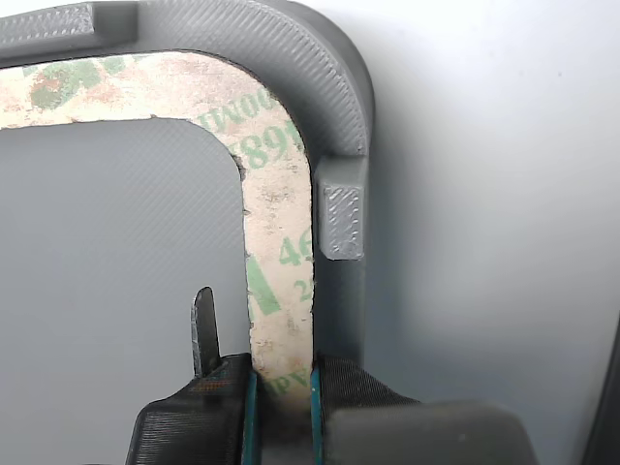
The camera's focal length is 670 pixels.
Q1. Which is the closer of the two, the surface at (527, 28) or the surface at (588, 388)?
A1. the surface at (527, 28)

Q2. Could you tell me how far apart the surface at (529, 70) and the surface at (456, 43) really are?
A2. approximately 0.020 metres

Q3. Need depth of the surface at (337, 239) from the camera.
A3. approximately 0.103 metres

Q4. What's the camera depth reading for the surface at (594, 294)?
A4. approximately 0.181 metres

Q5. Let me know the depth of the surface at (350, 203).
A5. approximately 0.101 metres

